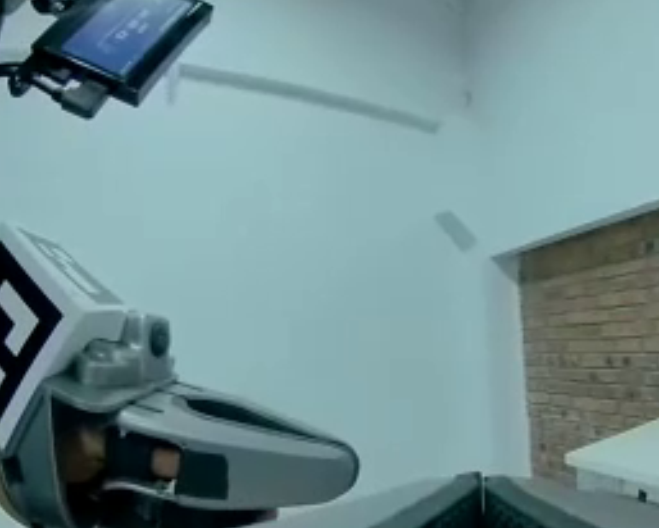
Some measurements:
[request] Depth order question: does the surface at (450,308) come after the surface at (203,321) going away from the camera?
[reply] Yes.
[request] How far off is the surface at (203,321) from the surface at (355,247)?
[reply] Somewhere around 0.68 metres.
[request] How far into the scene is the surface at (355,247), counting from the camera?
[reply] Roughly 1.71 metres.
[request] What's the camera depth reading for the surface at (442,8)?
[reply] I'd estimate 2.05 metres.
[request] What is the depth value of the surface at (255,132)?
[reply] 1.70 metres from the camera.
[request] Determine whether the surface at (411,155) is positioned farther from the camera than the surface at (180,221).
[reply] Yes.
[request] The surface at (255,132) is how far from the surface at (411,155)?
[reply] My estimate is 0.73 metres.
